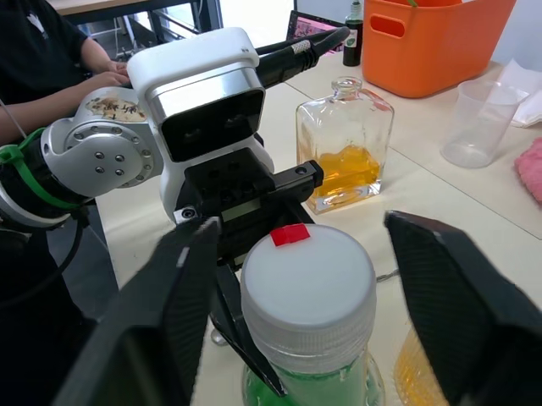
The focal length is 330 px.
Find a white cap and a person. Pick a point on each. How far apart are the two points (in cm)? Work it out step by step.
White cap: pixel (310, 271), depth: about 9.2 cm
Person: pixel (51, 51), depth: about 93.1 cm
Difference across the image: about 77.4 cm
Depth difference = 93.1 - 9.2 = 83.9 cm
Total distance = sqrt(difference across the image^2 + depth difference^2) = sqrt(77.4^2 + 83.9^2) = 114.1 cm
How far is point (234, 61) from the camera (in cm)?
11.4
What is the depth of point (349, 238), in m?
0.10
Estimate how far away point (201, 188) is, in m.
0.15
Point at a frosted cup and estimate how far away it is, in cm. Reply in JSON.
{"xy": [474, 128], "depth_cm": 40.5}
